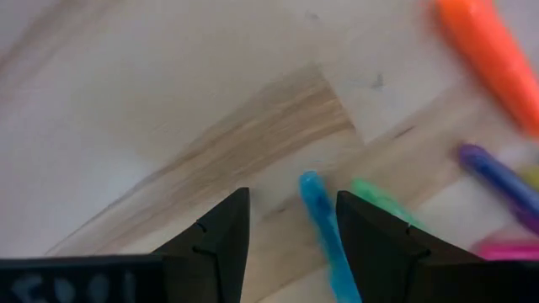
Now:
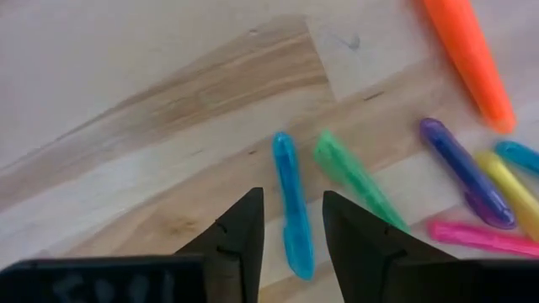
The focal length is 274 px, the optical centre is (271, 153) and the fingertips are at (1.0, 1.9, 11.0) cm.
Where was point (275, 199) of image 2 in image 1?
[316, 250]
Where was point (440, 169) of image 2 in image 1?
[486, 192]
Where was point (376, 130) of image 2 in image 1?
[412, 166]
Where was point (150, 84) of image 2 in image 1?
[167, 159]
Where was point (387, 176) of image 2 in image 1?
[428, 209]
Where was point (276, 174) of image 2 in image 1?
[312, 222]
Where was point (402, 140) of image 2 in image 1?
[441, 170]
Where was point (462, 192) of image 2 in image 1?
[512, 211]
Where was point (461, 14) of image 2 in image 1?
[494, 35]
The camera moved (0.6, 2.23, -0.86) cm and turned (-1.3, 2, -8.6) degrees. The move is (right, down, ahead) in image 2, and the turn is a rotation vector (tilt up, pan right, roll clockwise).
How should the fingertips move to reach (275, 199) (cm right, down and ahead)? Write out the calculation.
In image 1: (316, 250)
Lens distortion: small
Corrected for the turn = (316, 250) rotated by (1.3, -2, 8.6) degrees = (292, 248)
Disparity in y = 248 - 199 = 49 px
Pixels from centre = 248 - 153 = 95 px
Depth = (focal length × move down - pixels from centre × move ahead) / disparity = (274 × 2.23 - 95 × (-0.86)) / 49 = (611.02 - (-81.7)) / 49 = 692.72 / 49 = 14.1 cm
Right of the camera = (x - centre x) × depth / focal length = (275 - 271) × 14.1 / 274 = 0.2 cm
Down from the camera = (y - centre y) × depth / focal length = (199 - 153) × 14.1 / 274 = 2.4 cm
From the fingertips = (right, down, depth) - fingertips = (0.2, 2.4, 14.1) - (1.0, 1.9, 11.0) = (-0.8, 0.5, 3.1) cm
Would closing now pinch that exact spot? no
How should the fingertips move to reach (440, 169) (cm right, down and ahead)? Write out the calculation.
In image 1: (486, 192)
Lens distortion: small
Corrected for the turn = (486, 192) rotated by (1.3, -2, 8.6) degrees = (463, 215)
Disparity in y = 215 - 169 = 46 px
Pixels from centre = 215 - 153 = 62 px
Depth = (focal length × move down - pixels from centre × move ahead) / disparity = (274 × 2.23 - 62 × (-0.86)) / 46 = (611.02 - (-53.32)) / 46 = 664.34 / 46 = 14.4 cm
Right of the camera = (x - centre x) × depth / focal length = (440 - 271) × 14.4 / 274 = 8.9 cm
Down from the camera = (y - centre y) × depth / focal length = (169 - 153) × 14.4 / 274 = 0.8 cm
From the fingertips = (right, down, depth) - fingertips = (8.9, 0.8, 14.4) - (1.0, 1.9, 11.0) = (7.9, -1.1, 3.4) cm
Would closing now pinch that exact spot? no
